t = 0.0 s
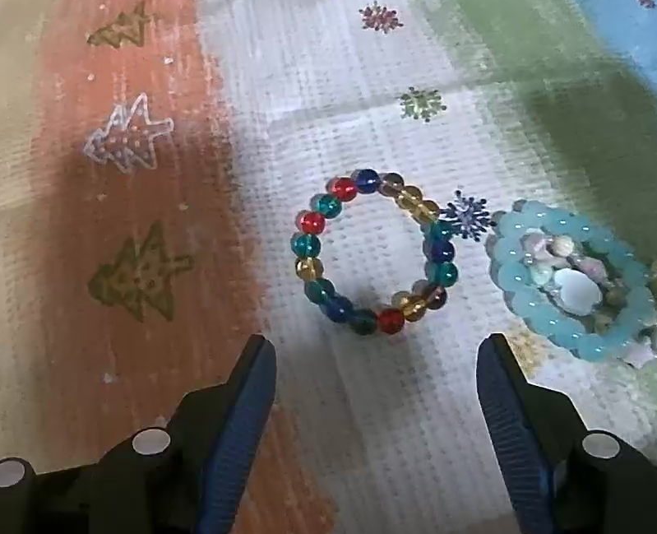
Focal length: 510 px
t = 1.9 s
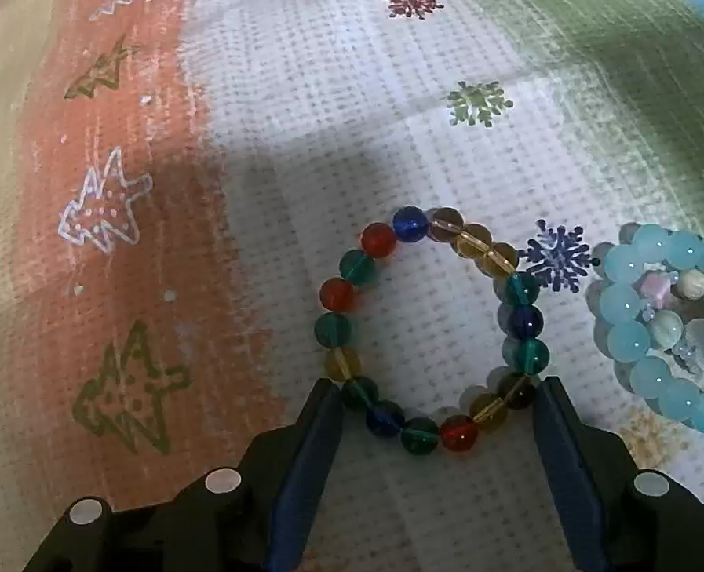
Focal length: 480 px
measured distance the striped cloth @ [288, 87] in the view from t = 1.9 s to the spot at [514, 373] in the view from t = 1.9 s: 0.120 m
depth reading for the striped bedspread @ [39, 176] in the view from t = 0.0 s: 0.202 m
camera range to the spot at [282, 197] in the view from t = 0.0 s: 0.201 m
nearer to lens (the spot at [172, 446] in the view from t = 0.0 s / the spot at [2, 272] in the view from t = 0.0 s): the spot at [172, 446] in the view from t = 0.0 s
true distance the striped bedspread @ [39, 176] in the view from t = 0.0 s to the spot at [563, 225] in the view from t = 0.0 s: 0.234 m
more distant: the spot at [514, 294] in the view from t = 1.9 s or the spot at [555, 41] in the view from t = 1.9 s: the spot at [555, 41] in the view from t = 1.9 s
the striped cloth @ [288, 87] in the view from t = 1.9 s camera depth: 0.159 m
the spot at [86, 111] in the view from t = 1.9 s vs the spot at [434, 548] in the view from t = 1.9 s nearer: the spot at [434, 548] in the view from t = 1.9 s
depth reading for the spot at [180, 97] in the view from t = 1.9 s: 0.165 m
